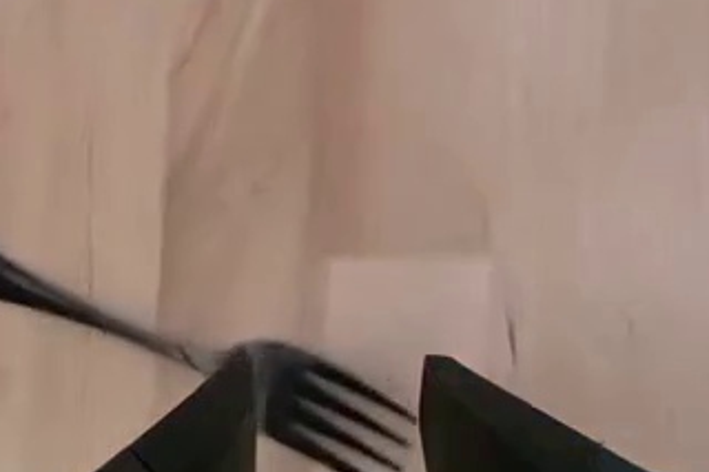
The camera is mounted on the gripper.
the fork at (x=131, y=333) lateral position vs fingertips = 2 inches left
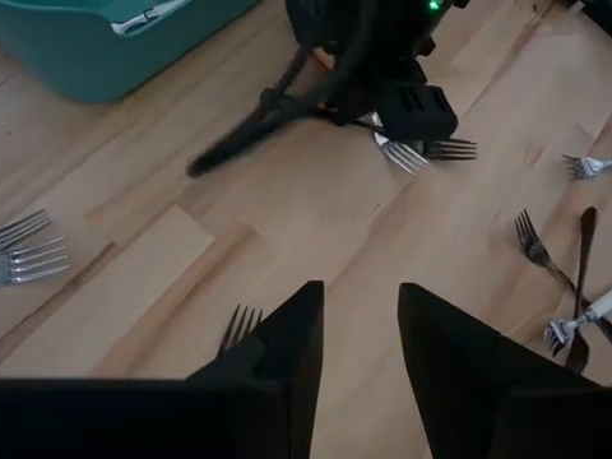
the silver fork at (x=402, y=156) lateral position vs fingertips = 2 inches right
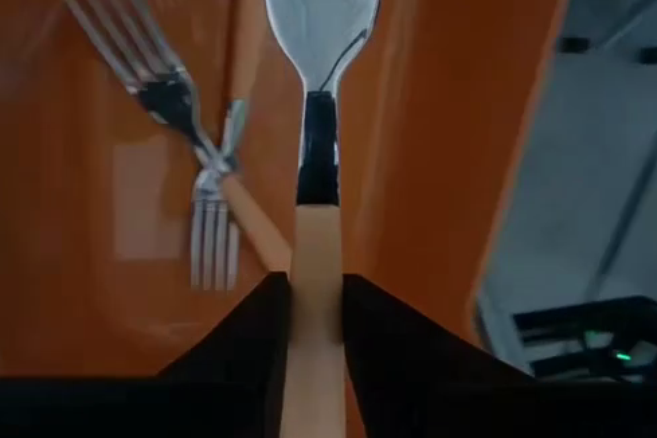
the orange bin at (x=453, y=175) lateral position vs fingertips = 3 inches right
